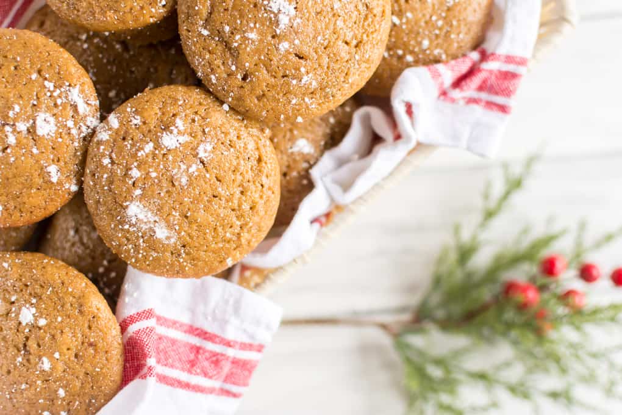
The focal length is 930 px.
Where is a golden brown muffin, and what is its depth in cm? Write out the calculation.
Position in the image: (180, 182)
Opposite edges: (94, 139), (269, 227)
Size in pixels = √((269 − 94)² + (227 − 139)²) = 196 px
True size ≈ 6.9 cm
Distance from the camera = focal length × true size / size in pixels = 930 × 6.9 / 196 = 32.7 cm
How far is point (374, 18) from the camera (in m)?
0.329
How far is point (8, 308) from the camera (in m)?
0.331
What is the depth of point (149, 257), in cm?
33.0
